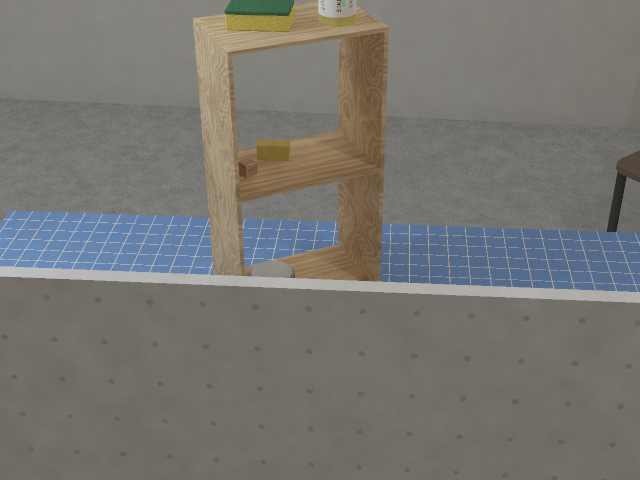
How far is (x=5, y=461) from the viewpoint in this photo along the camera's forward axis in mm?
1183

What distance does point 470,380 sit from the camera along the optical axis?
105.1 centimetres

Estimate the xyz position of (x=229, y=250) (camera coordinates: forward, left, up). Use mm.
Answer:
(1633, 160, -19)

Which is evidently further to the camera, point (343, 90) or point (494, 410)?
point (343, 90)

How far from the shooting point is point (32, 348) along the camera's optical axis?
3.543ft

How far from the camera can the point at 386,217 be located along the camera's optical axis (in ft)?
10.943

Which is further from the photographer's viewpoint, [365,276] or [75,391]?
[365,276]

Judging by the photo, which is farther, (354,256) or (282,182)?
(354,256)

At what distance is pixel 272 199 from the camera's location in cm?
345.5

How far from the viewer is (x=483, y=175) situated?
360.6cm

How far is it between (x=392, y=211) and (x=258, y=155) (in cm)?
178.0

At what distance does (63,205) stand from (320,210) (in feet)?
3.125

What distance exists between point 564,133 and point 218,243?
8.479 feet

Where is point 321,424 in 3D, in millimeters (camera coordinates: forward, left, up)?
(1105, -2, -220)

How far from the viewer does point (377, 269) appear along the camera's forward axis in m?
1.719

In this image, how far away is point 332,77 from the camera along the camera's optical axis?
4.026 meters

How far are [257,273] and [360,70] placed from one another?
16.55 inches
